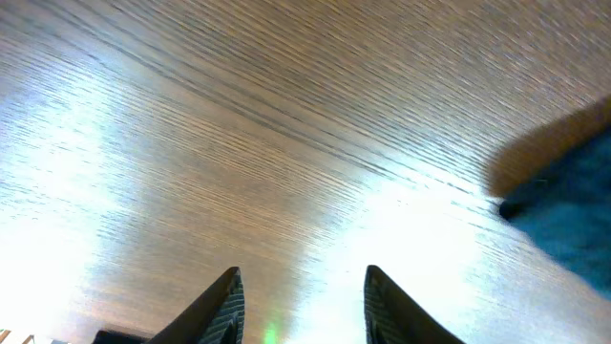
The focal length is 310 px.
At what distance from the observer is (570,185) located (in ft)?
0.573

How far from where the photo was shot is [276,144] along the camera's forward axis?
6.77 inches

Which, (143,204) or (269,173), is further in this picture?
(143,204)

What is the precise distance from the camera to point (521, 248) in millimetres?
215

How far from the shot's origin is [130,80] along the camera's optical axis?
0.502 feet

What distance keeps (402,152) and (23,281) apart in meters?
0.352

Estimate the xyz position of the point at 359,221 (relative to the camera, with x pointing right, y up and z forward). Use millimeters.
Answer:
(35, -32, 207)

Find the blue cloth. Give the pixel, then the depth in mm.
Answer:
(573, 225), 191 mm

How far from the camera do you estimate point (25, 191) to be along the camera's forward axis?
207mm

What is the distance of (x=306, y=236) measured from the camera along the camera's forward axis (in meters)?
0.220

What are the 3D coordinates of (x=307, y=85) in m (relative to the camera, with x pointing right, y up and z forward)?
(0.000, 0.042, 0.150)

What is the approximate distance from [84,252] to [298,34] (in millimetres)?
245

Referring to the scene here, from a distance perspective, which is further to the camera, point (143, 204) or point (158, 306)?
point (158, 306)

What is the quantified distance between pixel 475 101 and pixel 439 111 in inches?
0.67

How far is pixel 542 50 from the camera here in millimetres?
133

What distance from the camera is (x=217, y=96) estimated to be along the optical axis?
15.6cm

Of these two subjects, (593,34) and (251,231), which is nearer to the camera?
(593,34)

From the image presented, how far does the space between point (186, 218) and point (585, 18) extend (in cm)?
23.6
